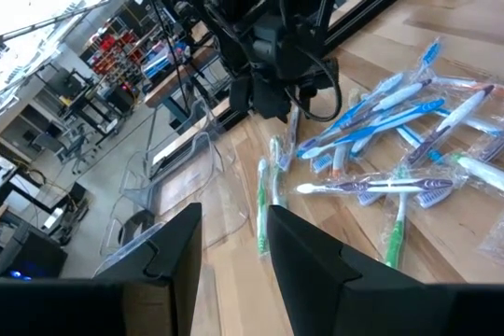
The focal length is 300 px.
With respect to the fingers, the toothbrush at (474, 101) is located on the right.
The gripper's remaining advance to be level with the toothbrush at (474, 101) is 23.9 cm.
